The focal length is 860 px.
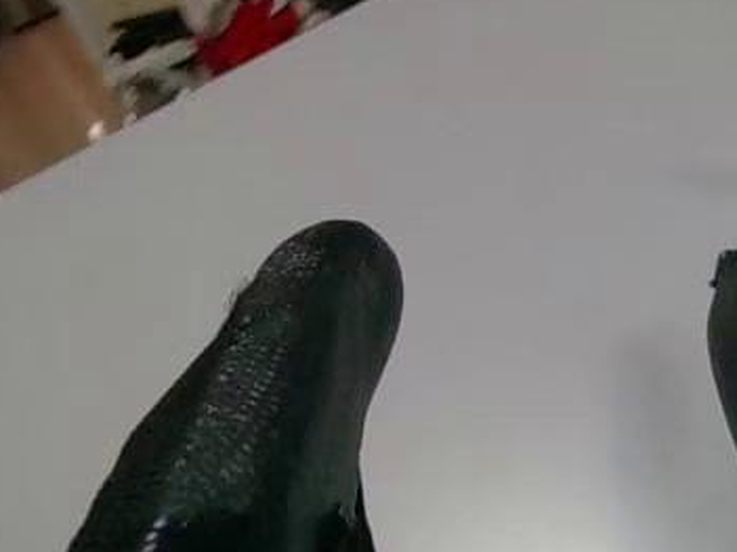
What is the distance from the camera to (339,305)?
0.080 metres

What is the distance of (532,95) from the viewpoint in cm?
42.0

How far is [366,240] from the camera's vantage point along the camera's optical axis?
9.3 cm

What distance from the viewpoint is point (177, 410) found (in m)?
0.068

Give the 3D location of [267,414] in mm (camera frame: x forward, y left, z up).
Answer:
(68, 7, -10)

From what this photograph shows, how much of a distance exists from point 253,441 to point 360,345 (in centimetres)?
2.1

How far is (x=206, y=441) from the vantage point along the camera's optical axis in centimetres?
6.5

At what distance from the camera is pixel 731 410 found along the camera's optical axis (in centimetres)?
9.6

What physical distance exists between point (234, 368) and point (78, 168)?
523mm

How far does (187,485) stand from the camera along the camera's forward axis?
6.3 cm

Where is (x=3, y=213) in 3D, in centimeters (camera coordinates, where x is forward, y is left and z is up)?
(55.3, 22.1, 4.0)

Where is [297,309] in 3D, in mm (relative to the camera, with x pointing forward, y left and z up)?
(77, 6, -3)

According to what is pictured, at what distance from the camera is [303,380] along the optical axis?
0.234 feet

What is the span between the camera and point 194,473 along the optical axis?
64 mm
